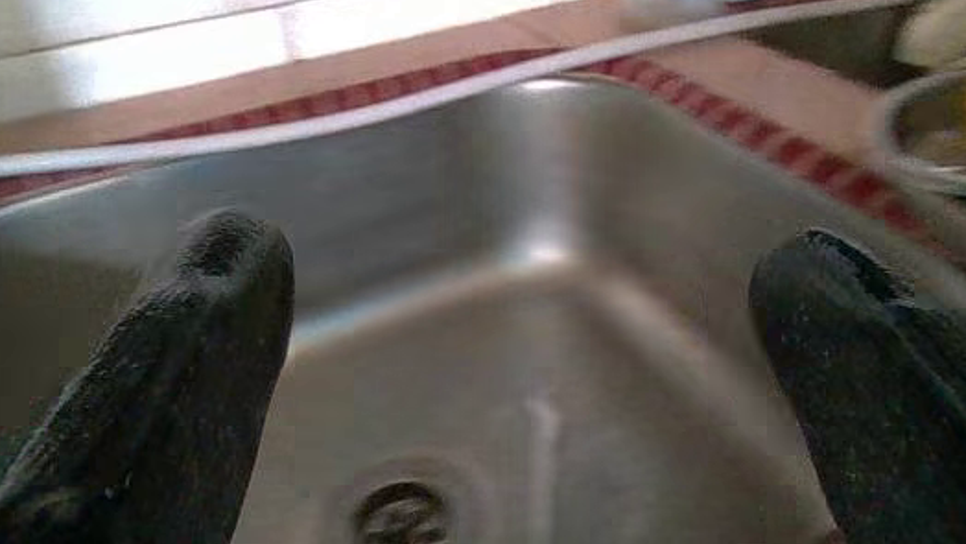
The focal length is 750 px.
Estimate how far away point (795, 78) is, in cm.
38.8
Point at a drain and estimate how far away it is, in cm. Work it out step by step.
Pixel: (404, 524)
Opposite edges: (325, 530), (472, 530)
Size in pixels = 472 - 325 = 147 px
Actual size ≈ 7.1 cm
Depth = focal length × actual size / size in pixels = 750 × 7.1 / 147 = 36.2 cm
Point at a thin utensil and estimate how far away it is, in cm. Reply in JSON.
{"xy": [539, 478], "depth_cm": 37.5}
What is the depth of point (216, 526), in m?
0.076
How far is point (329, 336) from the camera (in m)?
0.453
